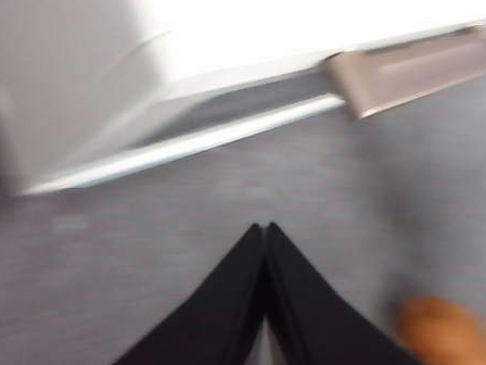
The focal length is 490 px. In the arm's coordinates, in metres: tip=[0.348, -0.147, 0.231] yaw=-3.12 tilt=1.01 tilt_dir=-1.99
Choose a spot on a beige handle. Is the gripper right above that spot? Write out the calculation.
Beige handle: at (420, 68)
Spot straight below the gripper: (56, 325)
Error right in the picture: about 0.088 m
Error up in the picture: about 0.091 m
Picture right, in the arm's axes = (cos(yaw), sin(yaw)) = (cos(-3.12), sin(-3.12)) = (-1.000, -0.022)
Picture up, in the arm's axes = (-sin(yaw), cos(yaw)) = (0.022, -1.000)
Move = error right * picture right + error up * picture up = 0.088 * (-1.000, -0.022) + 0.091 * (0.022, -1.000) = (-0.086, -0.093) m
Target = tip + move = (0.348, -0.147) + (-0.086, -0.093) = (0.262, -0.240) m
Length of the move = sqrt((-0.086)^2 + (-0.093)^2) = 0.127 m
Lined up (within 0.02 m)? 0.127 >= 0.02, so no
